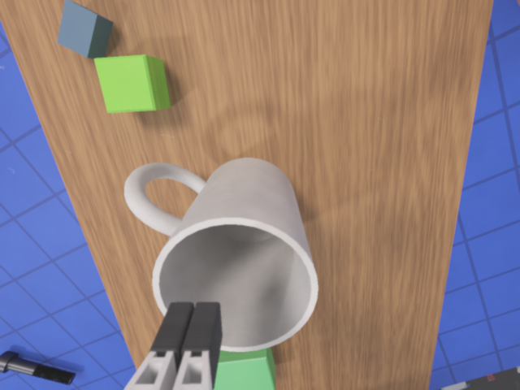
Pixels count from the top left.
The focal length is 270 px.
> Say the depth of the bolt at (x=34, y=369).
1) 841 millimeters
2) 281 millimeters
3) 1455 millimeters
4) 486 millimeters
2) 281 millimeters
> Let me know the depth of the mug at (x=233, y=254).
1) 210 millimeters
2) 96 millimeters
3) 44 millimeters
1) 210 millimeters
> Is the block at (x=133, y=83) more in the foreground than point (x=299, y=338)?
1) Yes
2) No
1) Yes
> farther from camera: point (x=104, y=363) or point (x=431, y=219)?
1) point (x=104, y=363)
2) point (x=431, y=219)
1) point (x=104, y=363)
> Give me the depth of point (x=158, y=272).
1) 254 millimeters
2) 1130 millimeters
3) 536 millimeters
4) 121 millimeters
4) 121 millimeters
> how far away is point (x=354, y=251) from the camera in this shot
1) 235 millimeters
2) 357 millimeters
1) 235 millimeters
